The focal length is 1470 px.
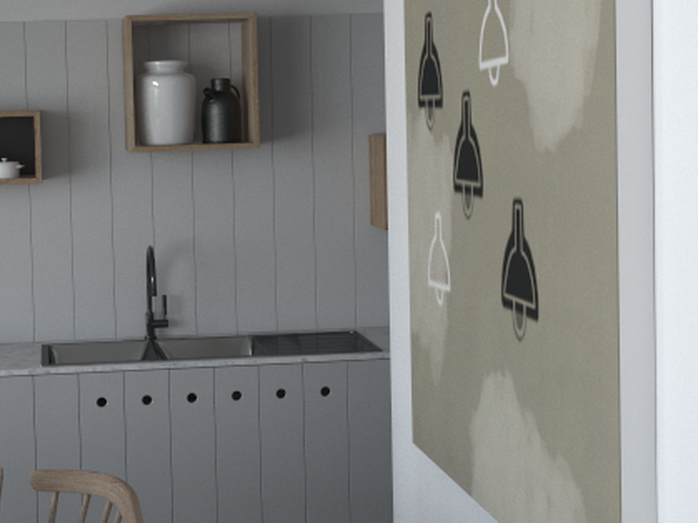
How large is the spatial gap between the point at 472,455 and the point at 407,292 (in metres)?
0.81

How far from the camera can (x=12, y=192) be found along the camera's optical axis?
211 inches

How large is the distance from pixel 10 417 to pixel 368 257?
1.53 metres

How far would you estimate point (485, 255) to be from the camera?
2927 millimetres

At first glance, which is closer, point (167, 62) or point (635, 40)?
point (635, 40)

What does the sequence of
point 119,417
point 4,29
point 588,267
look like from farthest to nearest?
point 4,29, point 119,417, point 588,267

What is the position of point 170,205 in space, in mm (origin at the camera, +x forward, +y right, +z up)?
(5478, -668, 209)

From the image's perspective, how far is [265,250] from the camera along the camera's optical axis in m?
5.57

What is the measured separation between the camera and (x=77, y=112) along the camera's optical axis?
5.37 m

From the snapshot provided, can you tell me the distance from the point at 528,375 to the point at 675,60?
74 centimetres

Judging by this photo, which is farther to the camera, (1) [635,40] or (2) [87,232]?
(2) [87,232]

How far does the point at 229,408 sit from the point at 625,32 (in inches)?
119

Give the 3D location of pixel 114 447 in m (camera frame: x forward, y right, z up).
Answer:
(4.96, -0.79, -0.63)

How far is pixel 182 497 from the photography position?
5022 millimetres

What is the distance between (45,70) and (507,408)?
3028 mm

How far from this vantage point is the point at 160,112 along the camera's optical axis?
518cm

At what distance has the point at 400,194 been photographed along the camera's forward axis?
12.6 feet

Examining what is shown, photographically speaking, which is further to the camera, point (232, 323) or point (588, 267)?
point (232, 323)

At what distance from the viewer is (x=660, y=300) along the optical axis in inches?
89.2

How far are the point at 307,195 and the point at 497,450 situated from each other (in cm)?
277

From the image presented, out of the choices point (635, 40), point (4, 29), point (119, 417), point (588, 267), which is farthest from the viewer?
point (4, 29)

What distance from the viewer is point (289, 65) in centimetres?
551

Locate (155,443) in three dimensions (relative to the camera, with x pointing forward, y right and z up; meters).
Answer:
(4.99, -0.65, -0.62)
